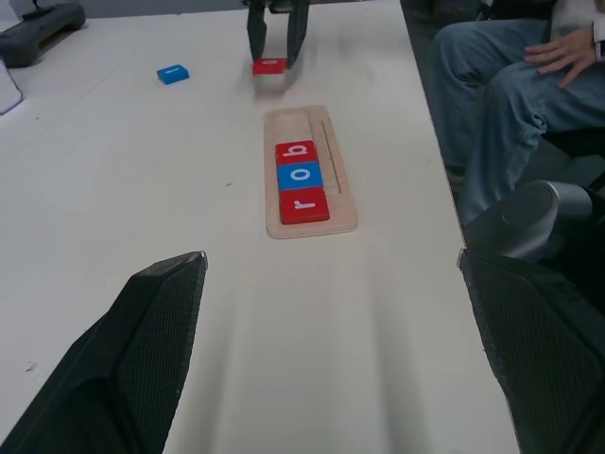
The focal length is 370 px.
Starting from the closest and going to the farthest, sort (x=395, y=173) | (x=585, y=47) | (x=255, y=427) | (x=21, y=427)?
1. (x=21, y=427)
2. (x=255, y=427)
3. (x=395, y=173)
4. (x=585, y=47)

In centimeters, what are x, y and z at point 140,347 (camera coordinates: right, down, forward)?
(-2.8, 2.0, 6.4)

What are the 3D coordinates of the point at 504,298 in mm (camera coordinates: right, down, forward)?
(44, 15, 81)

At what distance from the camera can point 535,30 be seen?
0.936 m

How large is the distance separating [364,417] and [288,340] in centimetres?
5.0

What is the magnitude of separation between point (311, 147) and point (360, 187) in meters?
0.061

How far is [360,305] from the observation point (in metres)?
0.202

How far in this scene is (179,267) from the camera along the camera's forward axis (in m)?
0.085

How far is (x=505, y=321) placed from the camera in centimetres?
8.1

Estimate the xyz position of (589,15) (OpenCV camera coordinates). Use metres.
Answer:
(0.661, -0.496, 0.862)

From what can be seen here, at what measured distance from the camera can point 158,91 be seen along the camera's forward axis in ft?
1.333

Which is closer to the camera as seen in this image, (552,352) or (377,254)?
(552,352)

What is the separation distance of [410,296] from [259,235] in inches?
3.87

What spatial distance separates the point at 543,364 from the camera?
0.069 metres

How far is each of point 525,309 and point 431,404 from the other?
0.111 m

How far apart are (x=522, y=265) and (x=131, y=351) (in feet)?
0.259

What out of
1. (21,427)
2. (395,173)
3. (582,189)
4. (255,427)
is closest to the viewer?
(21,427)

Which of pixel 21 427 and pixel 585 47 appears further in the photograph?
pixel 585 47

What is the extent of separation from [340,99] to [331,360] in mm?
261

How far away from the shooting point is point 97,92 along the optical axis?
16.45 inches

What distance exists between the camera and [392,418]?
0.530ft

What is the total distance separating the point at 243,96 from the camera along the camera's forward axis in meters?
0.380

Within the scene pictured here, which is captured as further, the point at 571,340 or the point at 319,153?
the point at 319,153
